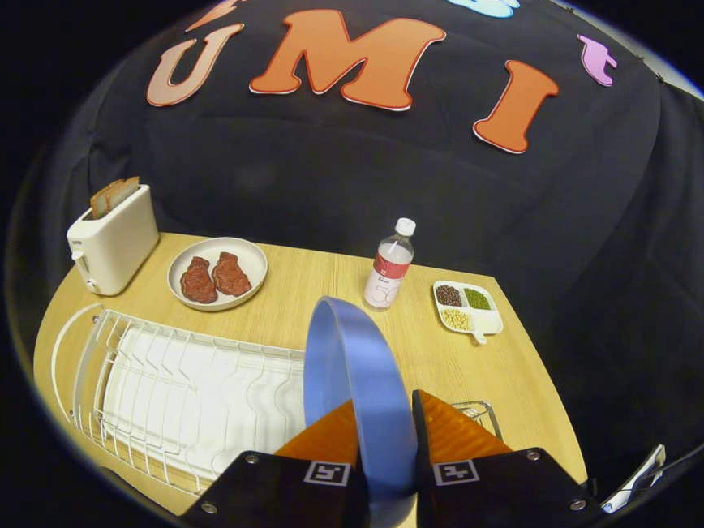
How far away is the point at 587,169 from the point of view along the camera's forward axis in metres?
0.466

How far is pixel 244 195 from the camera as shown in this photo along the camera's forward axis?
57.9cm

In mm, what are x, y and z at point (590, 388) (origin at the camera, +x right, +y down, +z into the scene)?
(752, 448, 497)

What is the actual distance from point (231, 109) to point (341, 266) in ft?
1.607

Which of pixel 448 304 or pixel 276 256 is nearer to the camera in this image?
pixel 448 304

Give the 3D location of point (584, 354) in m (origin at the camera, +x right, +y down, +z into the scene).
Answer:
(0.758, 0.330, 0.576)

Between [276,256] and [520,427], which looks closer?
[520,427]

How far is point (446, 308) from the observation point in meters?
0.480

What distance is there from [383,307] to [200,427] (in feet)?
1.191

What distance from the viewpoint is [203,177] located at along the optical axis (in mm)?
547

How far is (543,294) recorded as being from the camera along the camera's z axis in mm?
698

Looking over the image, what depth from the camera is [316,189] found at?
1.880 ft

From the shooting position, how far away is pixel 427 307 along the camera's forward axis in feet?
1.634

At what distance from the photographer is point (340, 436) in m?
0.087

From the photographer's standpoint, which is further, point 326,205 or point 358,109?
point 326,205

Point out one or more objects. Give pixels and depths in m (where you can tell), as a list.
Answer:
- water bottle (390, 264)
- white toaster (112, 238)
- wire basket (482, 413)
- wooden table (424, 347): 0.408 m
- blue plate (355, 379): 0.097 m
- white wire dish rack (181, 396)

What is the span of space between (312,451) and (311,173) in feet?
1.868

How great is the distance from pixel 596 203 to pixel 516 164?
0.314m
